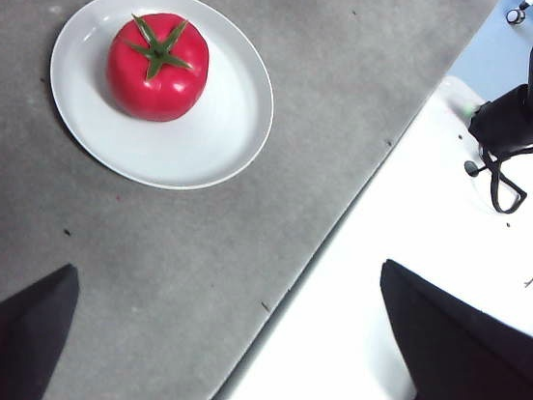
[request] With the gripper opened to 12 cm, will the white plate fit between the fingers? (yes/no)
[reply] no
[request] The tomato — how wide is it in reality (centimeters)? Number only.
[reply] 8
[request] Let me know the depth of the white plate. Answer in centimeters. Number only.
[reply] 37
